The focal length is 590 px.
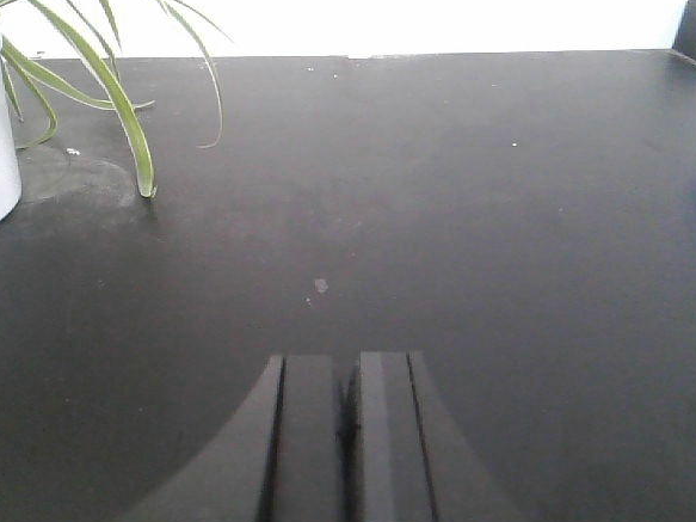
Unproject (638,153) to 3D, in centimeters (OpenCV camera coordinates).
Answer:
(26.9, -10.0, 54.9)

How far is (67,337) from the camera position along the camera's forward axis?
0.337 metres

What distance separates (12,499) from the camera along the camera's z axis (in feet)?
0.836

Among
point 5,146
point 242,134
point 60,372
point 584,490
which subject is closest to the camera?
point 584,490

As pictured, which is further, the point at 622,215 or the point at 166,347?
the point at 622,215

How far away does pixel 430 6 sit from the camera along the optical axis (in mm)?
782

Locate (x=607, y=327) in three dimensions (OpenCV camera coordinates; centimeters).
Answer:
(15.2, 3.9, 35.1)

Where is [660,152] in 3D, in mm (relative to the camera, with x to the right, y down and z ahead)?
(291, -101, 552)

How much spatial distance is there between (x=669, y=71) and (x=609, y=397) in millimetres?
606

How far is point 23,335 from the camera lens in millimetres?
338

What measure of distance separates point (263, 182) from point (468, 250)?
0.186m

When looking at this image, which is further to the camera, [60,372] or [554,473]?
[60,372]

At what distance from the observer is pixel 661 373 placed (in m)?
0.321

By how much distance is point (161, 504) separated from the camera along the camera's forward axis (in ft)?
0.242

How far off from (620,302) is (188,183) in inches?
13.38

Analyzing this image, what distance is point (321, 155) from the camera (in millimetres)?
541

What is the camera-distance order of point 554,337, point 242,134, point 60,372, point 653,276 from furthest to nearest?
point 242,134 → point 653,276 → point 554,337 → point 60,372

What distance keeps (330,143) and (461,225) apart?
178mm

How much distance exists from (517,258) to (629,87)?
415 millimetres

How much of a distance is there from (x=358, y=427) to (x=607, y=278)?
0.339 m

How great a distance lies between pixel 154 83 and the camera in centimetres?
69.2

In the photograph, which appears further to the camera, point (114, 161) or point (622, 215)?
point (114, 161)

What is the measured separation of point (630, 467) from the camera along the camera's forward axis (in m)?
0.273
